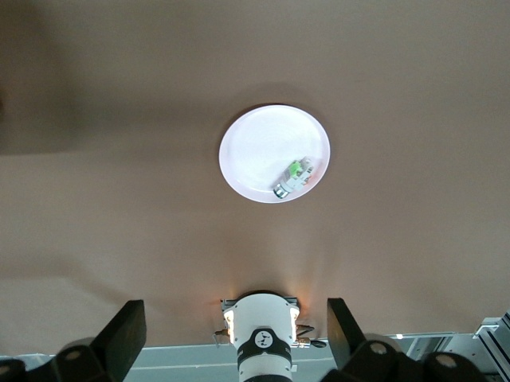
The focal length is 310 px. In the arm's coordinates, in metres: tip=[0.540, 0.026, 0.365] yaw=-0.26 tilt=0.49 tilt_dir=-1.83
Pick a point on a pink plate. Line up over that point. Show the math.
Pink plate: at (260, 148)
Going straight down, the gripper lands at: (245, 94)
Offset right in the image ≈ 0.022 m
Offset up in the image ≈ -0.089 m
Image right, in the arm's axes = (cos(yaw), sin(yaw)) = (cos(-0.26), sin(-0.26)) = (0.966, -0.257)
Image up, in the arm's axes = (-sin(yaw), cos(yaw)) = (0.257, 0.966)
Move = offset right × image right + offset up × image up = 0.022 × (0.966, -0.257) + (-0.089) × (0.257, 0.966) = (-0.002, -0.092) m
Target = tip + move = (0.540, 0.026) + (-0.002, -0.092) = (0.538, -0.066) m
Length of the move = √((-0.002)² + (-0.092)²) = 0.092 m
Lined up before moving (within 0.02 m)? 0.092 ≥ 0.02, so no
